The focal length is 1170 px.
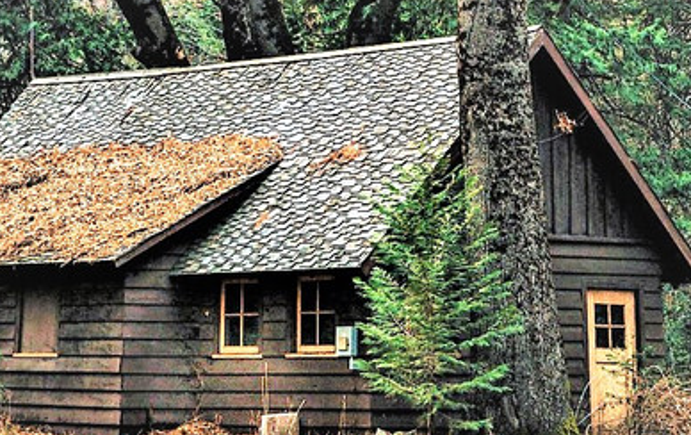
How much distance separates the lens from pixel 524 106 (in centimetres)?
1395

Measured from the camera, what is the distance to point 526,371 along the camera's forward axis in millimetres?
13558

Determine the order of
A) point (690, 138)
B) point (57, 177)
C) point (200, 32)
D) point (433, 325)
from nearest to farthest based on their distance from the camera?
point (433, 325) → point (57, 177) → point (690, 138) → point (200, 32)

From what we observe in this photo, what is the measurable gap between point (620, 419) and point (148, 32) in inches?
570

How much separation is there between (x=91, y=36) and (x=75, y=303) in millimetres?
10103

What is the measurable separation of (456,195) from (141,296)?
196 inches

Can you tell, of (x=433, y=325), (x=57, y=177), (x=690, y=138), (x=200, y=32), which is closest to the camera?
(x=433, y=325)

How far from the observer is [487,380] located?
1312 centimetres

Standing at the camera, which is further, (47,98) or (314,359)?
(47,98)

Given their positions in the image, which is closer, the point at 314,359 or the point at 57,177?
the point at 314,359

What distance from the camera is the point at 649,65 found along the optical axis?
21.3 metres

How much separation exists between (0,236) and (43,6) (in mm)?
8220

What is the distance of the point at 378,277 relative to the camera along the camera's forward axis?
13.7 m

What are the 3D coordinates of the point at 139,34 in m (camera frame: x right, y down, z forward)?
(-4.61, -4.09, 26.35)

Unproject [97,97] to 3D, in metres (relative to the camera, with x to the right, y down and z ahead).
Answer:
(-4.72, -2.28, 22.29)

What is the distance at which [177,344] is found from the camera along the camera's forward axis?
1705 centimetres

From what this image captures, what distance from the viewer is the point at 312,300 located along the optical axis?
55.0ft

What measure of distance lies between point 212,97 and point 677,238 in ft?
27.6

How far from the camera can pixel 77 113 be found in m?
21.8

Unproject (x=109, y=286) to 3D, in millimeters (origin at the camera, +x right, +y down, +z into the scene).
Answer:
(-3410, 990, 16879)

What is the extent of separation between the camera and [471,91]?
1404 cm

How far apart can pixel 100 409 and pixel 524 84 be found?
24.7 feet
